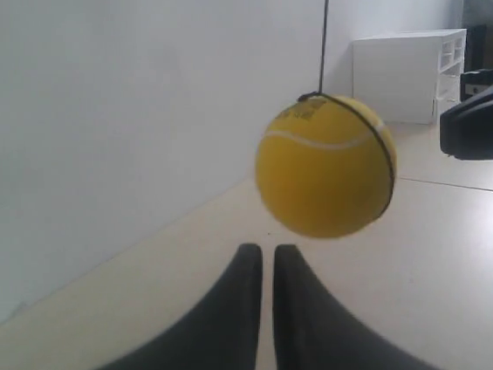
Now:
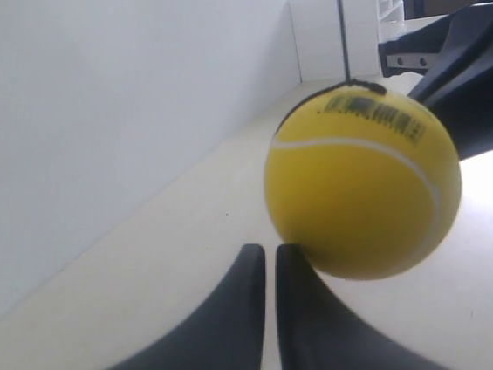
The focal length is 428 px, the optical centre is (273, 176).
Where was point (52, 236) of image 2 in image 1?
[110, 230]
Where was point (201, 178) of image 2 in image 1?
[249, 198]
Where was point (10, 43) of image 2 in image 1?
[107, 51]
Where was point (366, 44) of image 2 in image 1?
[423, 94]
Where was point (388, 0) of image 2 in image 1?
[450, 54]
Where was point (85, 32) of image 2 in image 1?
[171, 51]
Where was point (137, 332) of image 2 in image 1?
hidden
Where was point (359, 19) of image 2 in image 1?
[419, 69]
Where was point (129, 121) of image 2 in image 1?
[193, 135]
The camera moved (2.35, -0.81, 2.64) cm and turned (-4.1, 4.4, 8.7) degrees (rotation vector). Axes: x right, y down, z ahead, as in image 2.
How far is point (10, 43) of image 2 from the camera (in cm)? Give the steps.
Same point in image 1: (107, 51)
Lens distortion: small
With the camera's turn undone = (107, 51) rotated by (4.1, -4.4, -8.7) degrees = (43, 43)
Disparity in x = 43 - 10 = 33 px
Pixels from centre = 43 - 273 = -230 px
Depth = (focal length * move right - pixels from centre * move ahead) / disparity = (428 * 2.35 - (-230) * 2.64) / 33 = (1005.8 - (-607.2)) / 33 = 1613 / 33 = 48.9 cm
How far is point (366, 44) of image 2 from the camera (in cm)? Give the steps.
Same point in image 1: (423, 94)
Lens distortion: small
With the camera's turn undone = (423, 94) rotated by (4.1, -4.4, -8.7) degrees = (373, 45)
Disparity in x = 373 - 366 = 7 px, too small to triangulate
Depth by eye: about 112.7 cm
